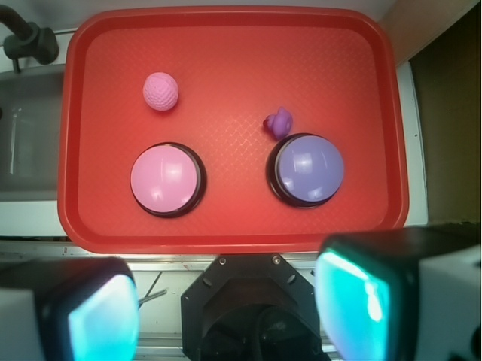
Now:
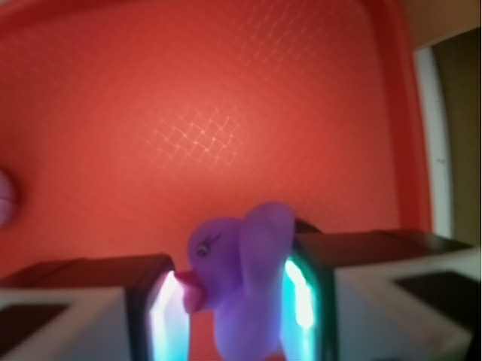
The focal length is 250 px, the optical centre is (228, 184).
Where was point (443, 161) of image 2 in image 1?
[418, 135]
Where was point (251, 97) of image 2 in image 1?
[303, 77]
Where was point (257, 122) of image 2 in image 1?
[304, 89]
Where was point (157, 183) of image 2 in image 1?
[248, 110]
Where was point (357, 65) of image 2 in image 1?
[362, 71]
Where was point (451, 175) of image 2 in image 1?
[423, 145]
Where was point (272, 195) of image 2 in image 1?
[308, 128]
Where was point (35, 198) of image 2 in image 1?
[184, 105]
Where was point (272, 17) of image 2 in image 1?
[319, 42]
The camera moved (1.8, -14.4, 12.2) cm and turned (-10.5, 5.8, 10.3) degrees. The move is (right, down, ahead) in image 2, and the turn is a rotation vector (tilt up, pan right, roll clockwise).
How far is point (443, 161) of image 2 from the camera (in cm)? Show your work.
Same point in image 1: (418, 135)
Lens distortion: too large to triangulate
Depth ≈ 19.3 cm
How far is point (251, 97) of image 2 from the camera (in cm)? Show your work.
Same point in image 1: (303, 77)
Lens distortion: small
With the camera's turn undone = (303, 77) rotated by (10.5, -5.8, -10.3) degrees = (257, 10)
Parallax in y = 10 − 97 = -87 px
Pixels from centre = 10 − 184 = -174 px
Depth = (focal length × move down − pixels from centre × move ahead) / parallax = (250 × (-14.4) − (-174) × 12.2) / (-87) = (-3600 − (-2122.8)) / (-87) = -1477.2 / (-87) = 17.0 cm
